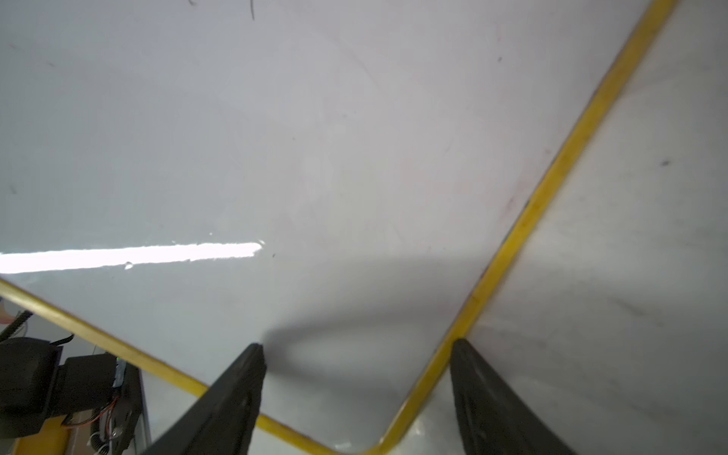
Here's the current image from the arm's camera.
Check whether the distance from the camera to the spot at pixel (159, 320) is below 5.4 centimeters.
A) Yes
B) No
B
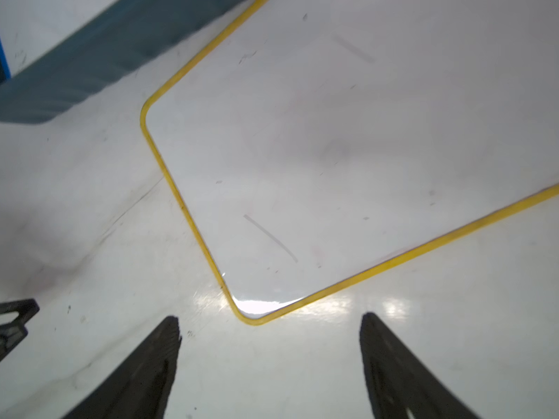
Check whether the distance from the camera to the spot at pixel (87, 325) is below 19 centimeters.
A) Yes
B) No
B
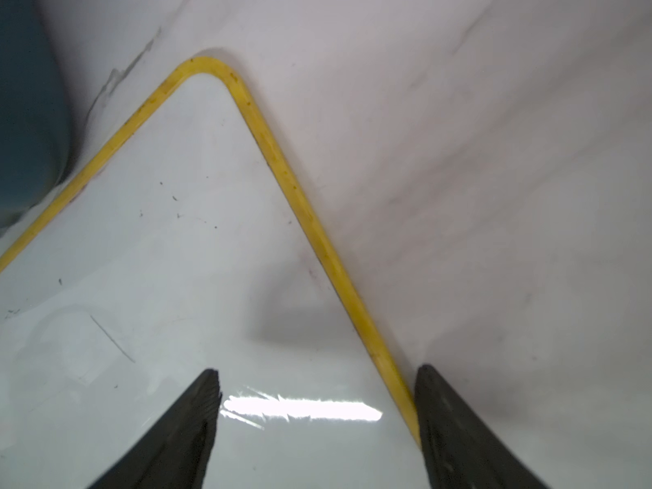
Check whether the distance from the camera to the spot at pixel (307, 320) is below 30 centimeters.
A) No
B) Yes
B
